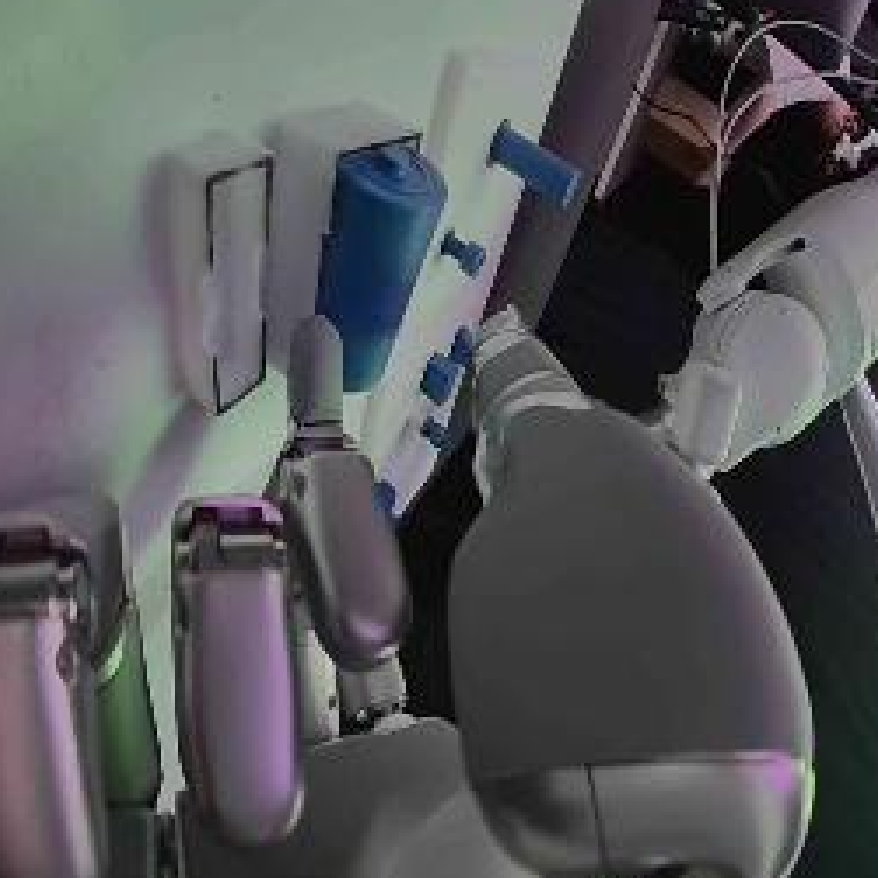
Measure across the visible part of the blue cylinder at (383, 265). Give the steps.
Real span ≈ 2.5 cm
Opposite edges: (323, 254), (416, 272)
Span in the image = √((416 - 323)² + (272 - 254)²) = 95 px
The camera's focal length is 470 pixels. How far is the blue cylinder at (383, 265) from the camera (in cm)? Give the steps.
Depth = focal length × real span / span in the image = 470 × 2.5 / 95 = 12.4 cm
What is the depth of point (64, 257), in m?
0.073
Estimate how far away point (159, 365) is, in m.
0.108
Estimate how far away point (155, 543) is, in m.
0.136
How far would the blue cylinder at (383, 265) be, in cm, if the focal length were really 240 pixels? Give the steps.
Depth = focal length × real span / span in the image = 240 × 2.5 / 95 = 6.3 cm
